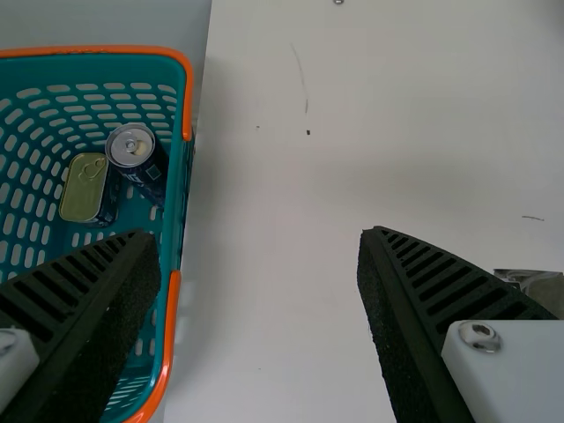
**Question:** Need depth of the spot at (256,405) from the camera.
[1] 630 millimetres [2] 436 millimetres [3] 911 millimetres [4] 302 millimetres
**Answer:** 4

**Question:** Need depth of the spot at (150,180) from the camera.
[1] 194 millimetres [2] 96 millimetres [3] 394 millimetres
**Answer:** 3

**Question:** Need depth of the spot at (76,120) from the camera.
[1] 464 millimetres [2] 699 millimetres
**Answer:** 1

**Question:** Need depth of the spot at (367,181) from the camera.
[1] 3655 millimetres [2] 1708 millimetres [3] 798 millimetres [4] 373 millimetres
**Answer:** 4

